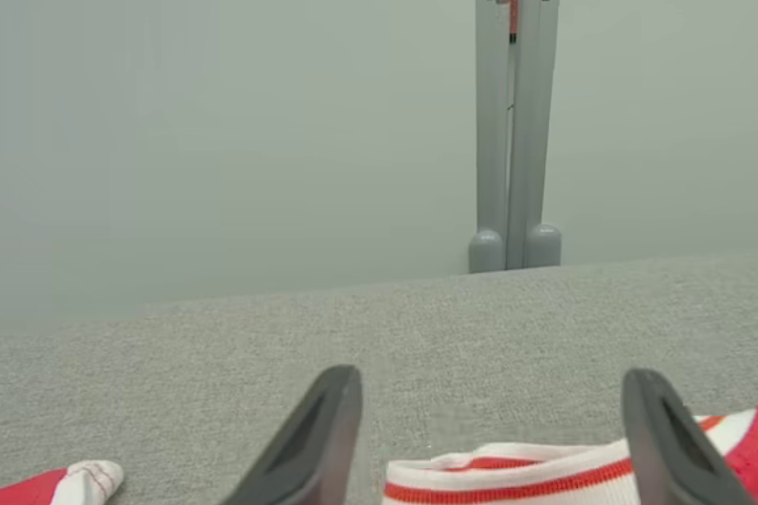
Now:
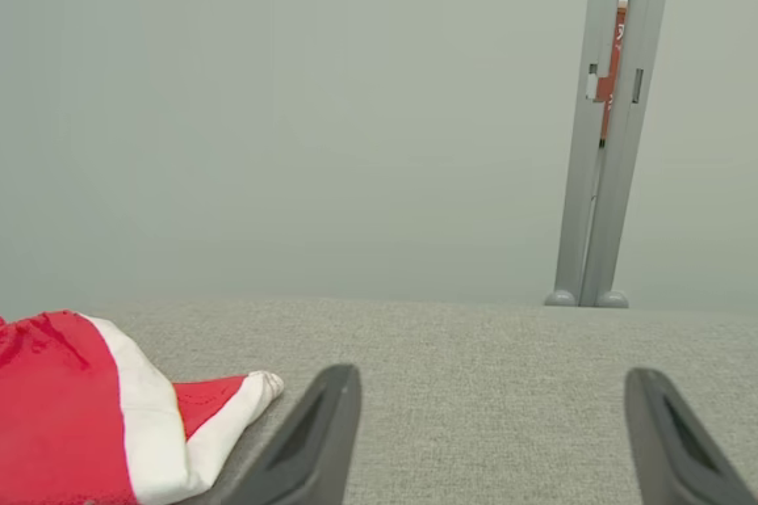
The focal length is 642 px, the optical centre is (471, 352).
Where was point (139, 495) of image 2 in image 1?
out of view
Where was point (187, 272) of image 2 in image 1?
[37, 261]
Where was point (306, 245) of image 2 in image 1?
[177, 212]
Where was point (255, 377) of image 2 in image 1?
[74, 475]
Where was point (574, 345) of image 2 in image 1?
[507, 340]
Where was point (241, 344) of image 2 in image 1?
[69, 403]
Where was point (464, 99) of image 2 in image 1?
[339, 11]
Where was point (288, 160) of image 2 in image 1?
[132, 111]
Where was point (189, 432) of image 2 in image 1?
out of view
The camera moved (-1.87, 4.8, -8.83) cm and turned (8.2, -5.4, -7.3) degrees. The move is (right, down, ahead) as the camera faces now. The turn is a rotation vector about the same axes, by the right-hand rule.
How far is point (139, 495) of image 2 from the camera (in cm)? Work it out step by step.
Match in image 1: out of view, so can't triangulate
Depth by eye: about 23.4 cm
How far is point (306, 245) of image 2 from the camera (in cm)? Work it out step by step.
Match in image 1: (177, 212)
Lens distortion: small
Without the rotation = (177, 212) rotated by (-8.2, 5.4, 7.3) degrees = (266, 279)
Shift in x = 266 - 306 = -40 px
Pixels from centre = 266 - 471 = -205 px
Depth = (focal length * move right - pixels from centre * move ahead) / shift = (642 * (-1.87) - (-205) * (-8.83)) / (-40) = (-1200.54 - 1810.15) / (-40) = -3010.69 / (-40) = 75.3 cm
